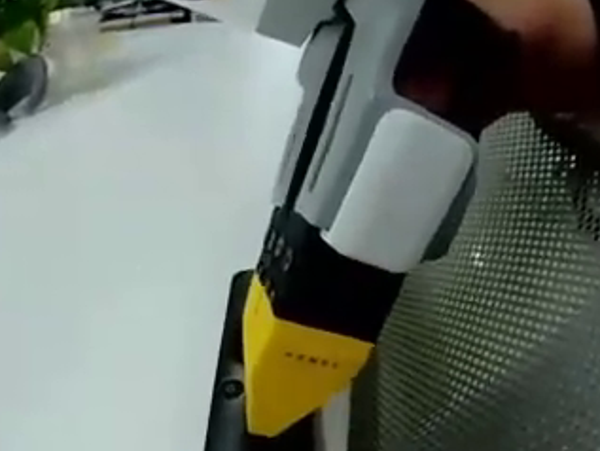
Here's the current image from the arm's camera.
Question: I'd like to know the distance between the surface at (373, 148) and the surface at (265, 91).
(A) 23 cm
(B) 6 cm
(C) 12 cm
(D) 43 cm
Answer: D

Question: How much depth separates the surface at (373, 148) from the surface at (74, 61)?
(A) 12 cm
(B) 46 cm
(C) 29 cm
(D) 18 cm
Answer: B

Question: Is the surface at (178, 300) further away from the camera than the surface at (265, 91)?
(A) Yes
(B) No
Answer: B

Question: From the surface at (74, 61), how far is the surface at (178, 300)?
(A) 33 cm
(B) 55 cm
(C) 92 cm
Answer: B

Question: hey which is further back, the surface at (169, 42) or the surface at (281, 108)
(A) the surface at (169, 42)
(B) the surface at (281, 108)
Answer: A

